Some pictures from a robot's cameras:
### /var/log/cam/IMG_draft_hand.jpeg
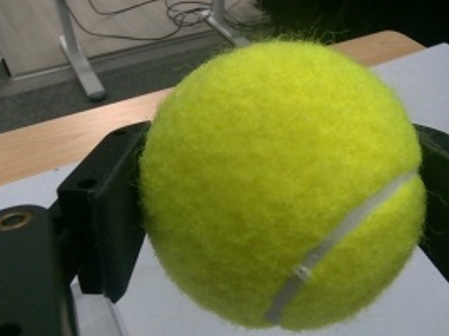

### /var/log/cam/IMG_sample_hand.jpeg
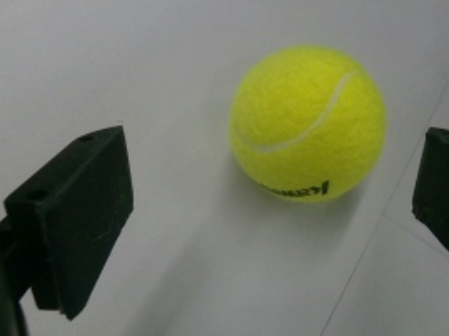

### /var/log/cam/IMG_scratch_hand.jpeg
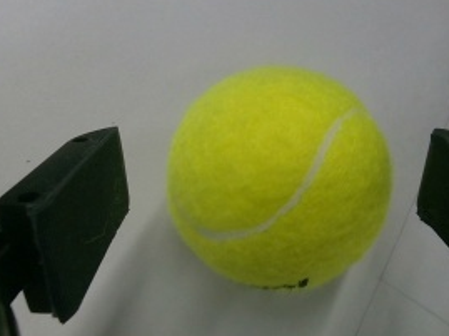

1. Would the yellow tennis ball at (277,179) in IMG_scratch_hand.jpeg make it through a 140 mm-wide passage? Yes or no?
yes
